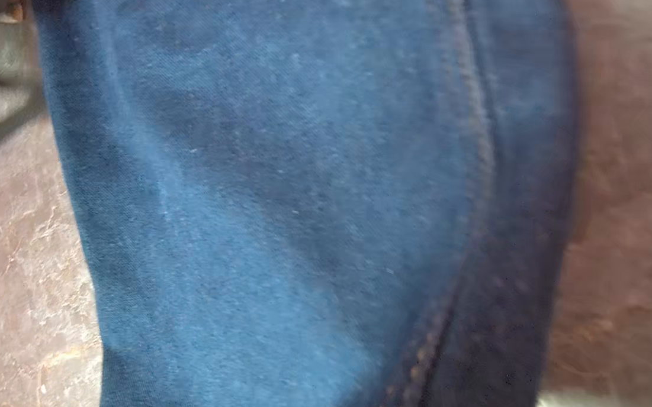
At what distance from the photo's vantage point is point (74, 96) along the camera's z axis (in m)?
0.21

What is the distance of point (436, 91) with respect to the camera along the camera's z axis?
0.10 metres

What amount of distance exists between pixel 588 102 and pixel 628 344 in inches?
2.33

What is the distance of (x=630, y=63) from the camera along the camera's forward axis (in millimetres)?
90

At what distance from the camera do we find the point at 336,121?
117 mm

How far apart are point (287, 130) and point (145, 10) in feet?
0.30

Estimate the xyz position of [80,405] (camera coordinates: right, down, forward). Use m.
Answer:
(-0.174, 0.137, 0.304)

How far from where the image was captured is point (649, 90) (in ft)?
0.29

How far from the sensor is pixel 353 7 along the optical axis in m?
0.11

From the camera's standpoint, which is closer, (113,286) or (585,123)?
(585,123)

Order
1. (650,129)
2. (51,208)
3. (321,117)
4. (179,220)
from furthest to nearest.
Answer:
(51,208) → (179,220) → (321,117) → (650,129)

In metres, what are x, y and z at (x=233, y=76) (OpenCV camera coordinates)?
(-0.030, -0.040, 0.143)

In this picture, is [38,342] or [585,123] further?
[38,342]

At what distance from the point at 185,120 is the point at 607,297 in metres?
0.15

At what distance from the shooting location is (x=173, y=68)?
161mm

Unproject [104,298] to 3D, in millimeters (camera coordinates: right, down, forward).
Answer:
(-110, 46, 216)

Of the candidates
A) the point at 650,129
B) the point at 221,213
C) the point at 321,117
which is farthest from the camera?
the point at 221,213

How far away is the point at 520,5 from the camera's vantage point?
0.10 m

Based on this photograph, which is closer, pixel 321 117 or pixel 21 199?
pixel 321 117

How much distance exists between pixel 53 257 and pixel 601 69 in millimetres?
358

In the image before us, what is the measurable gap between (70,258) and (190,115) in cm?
20.7

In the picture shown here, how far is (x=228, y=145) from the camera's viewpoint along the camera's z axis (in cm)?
14.3

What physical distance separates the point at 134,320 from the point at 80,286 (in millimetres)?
123
